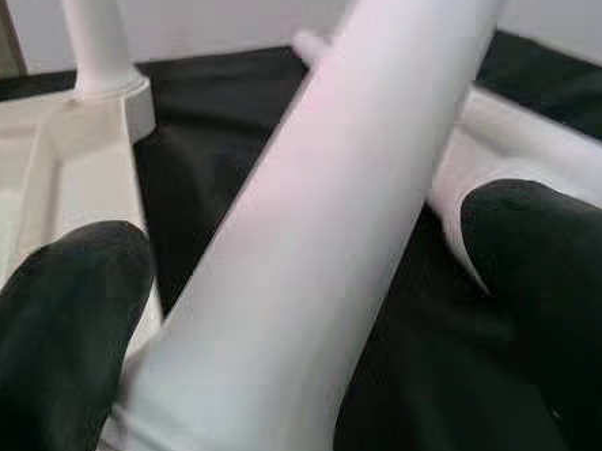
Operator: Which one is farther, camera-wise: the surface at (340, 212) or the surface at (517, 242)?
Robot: The surface at (340, 212)
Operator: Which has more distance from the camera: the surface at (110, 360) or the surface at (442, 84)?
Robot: The surface at (442, 84)
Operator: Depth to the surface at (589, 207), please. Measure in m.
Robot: Roughly 0.085m
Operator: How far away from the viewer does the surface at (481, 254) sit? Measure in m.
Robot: Roughly 0.098m
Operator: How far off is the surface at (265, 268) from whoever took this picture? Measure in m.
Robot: Roughly 0.104m
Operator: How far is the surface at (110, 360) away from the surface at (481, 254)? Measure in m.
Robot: Roughly 0.063m
